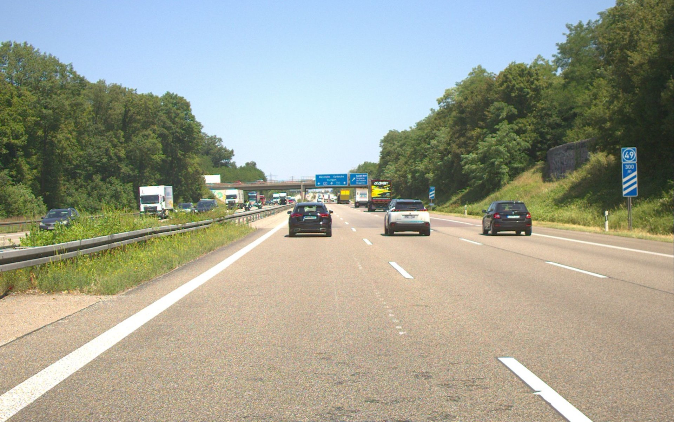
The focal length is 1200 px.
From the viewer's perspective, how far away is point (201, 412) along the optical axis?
28.3ft

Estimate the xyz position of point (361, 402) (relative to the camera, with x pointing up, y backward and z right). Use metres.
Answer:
(-1.45, -8.99, 0.20)

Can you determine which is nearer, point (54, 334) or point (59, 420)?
point (59, 420)

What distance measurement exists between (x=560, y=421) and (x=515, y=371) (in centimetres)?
235

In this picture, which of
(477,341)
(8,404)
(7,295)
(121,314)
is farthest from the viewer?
(7,295)

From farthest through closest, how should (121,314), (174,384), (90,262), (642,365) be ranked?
(90,262) → (121,314) → (642,365) → (174,384)

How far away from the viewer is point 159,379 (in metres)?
10.1

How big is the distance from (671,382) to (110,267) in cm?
1519

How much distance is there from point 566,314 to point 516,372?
564 cm

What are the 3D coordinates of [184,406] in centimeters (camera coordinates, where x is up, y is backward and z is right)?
(-146, -883, -111)

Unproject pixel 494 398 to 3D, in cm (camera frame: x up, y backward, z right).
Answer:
(-146, -921, 122)

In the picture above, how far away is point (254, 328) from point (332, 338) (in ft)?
3.97

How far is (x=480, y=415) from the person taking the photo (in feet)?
27.7

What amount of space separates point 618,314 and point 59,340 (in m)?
7.33

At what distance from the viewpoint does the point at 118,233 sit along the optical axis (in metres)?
27.2

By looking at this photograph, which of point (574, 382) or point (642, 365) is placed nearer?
point (574, 382)

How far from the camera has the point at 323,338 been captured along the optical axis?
42.7 feet

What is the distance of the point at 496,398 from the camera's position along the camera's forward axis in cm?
928

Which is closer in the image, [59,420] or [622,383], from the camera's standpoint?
[59,420]

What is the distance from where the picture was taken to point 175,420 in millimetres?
8306

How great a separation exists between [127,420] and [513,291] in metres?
12.5

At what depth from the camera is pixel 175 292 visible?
1960 centimetres

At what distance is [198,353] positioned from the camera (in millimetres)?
11827
